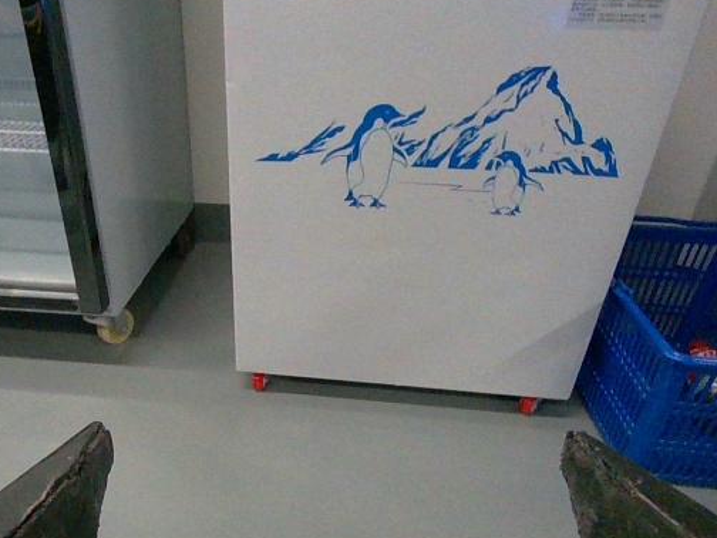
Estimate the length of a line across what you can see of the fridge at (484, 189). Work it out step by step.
True size ≈ 50.5 cm
Edge pixels: (231, 189), (640, 189)
Apparent size = 640 - 231 = 409 px
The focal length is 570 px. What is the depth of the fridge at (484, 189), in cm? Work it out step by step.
Depth = focal length · true size / apparent size = 570 · 50.5 / 409 = 70.4 cm
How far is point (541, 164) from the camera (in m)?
0.679
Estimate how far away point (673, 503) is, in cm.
7.8
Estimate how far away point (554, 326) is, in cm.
79.6
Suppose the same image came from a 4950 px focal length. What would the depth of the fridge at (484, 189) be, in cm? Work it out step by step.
Depth = focal length · true size / apparent size = 4950 · 50.5 / 409 = 611.2 cm
